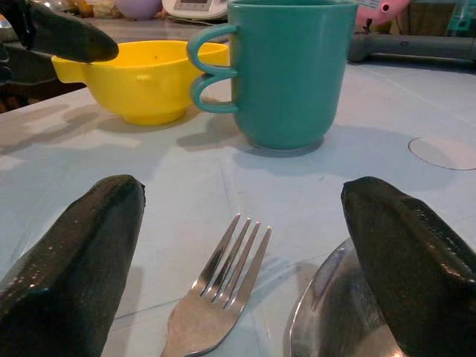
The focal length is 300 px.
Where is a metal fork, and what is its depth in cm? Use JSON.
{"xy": [216, 312], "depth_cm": 11.1}
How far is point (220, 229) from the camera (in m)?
0.15
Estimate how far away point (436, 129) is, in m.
0.23
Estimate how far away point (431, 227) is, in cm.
6.4
